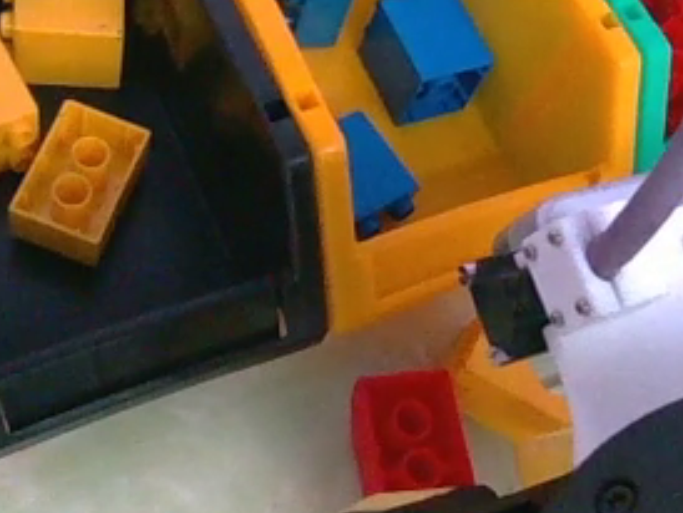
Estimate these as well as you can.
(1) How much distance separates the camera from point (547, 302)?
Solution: 20.7 centimetres
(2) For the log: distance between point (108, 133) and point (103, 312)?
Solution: 6.3 centimetres
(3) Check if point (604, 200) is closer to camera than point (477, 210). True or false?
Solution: true
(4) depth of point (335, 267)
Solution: 30.6 centimetres
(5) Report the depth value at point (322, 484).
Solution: 32.5 centimetres
